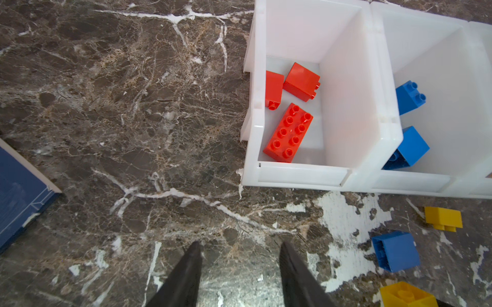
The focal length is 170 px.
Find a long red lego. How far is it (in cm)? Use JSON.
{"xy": [274, 78], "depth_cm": 21.7}
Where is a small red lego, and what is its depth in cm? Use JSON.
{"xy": [287, 136], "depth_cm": 20.2}
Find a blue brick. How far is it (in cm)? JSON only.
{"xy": [397, 254], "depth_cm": 19.1}
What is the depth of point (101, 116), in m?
0.197
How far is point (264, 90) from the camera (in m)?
0.142
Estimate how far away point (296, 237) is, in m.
0.196
